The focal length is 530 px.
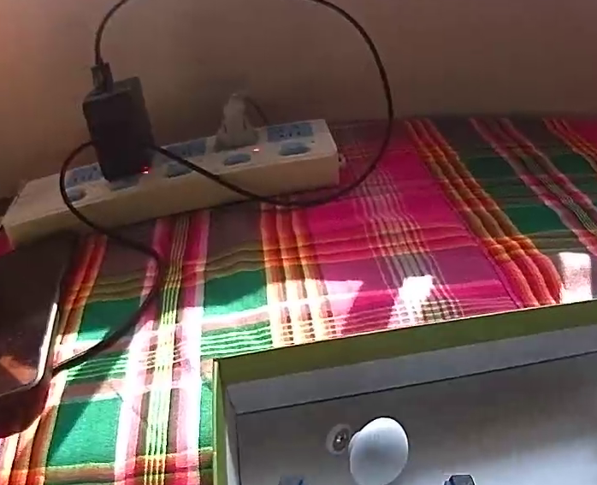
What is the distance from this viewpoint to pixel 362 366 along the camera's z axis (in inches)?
8.07

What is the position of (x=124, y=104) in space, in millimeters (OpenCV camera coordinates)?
(-124, -101, 353)

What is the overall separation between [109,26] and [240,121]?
0.512ft

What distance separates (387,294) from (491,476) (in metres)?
0.113

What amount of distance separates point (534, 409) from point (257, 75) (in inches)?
14.20

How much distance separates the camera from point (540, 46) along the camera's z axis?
445 millimetres

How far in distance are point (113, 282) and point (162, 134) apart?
19.5 centimetres

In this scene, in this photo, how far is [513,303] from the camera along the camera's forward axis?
25.4 cm

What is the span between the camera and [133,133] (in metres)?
0.367

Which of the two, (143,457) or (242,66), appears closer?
(143,457)

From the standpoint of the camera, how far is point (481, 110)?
1.583 feet

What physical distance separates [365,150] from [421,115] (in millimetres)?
97

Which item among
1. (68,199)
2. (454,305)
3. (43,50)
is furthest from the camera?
(43,50)

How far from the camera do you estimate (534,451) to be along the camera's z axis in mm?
180

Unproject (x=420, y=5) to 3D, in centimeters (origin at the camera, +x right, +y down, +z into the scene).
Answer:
(9.8, -21.4, 42.5)

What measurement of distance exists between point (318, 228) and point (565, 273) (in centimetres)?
15.1

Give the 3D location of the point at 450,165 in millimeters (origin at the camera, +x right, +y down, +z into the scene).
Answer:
(115, -62, 395)

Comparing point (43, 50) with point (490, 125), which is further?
point (490, 125)

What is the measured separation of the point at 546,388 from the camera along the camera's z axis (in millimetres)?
204

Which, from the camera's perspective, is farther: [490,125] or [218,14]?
[490,125]

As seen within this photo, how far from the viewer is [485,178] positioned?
1.228ft

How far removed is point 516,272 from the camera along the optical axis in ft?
0.902

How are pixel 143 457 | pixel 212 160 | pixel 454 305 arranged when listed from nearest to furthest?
pixel 143 457 → pixel 454 305 → pixel 212 160
